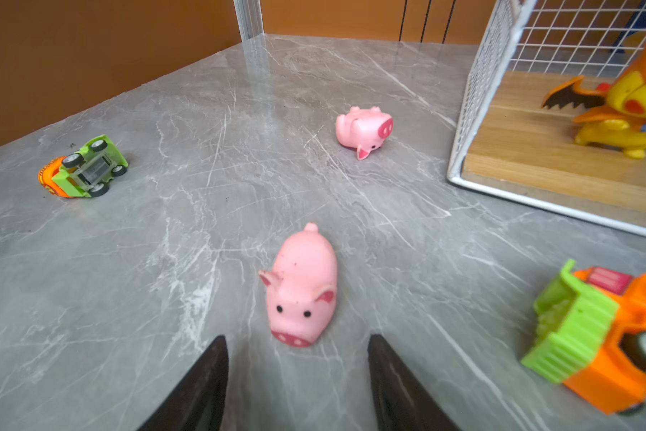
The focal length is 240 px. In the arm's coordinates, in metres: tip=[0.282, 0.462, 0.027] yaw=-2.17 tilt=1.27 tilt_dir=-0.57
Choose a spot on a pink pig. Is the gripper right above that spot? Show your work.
Pink pig: pixel (300, 282)
Going straight down, the gripper lands at: (295, 349)
Offset right in the picture ≈ 0.004 m
Offset up in the picture ≈ 0.019 m
Picture right, in the arm's axes = (cos(yaw), sin(yaw)) = (cos(-2.17), sin(-2.17)) = (-0.564, -0.826)
Picture up, in the arm's axes = (-sin(yaw), cos(yaw)) = (0.826, -0.564)
Move = offset right × picture right + offset up × picture up = 0.004 × (-0.564, -0.826) + 0.019 × (0.826, -0.564) = (0.013, -0.014) m
New position = tip + move = (0.282, 0.462) + (0.013, -0.014) = (0.295, 0.448) m
Length of the move = √(0.013² + (-0.014)²) = 0.019 m
Lined up (within 0.02 m)? 0.019 < 0.02, so yes
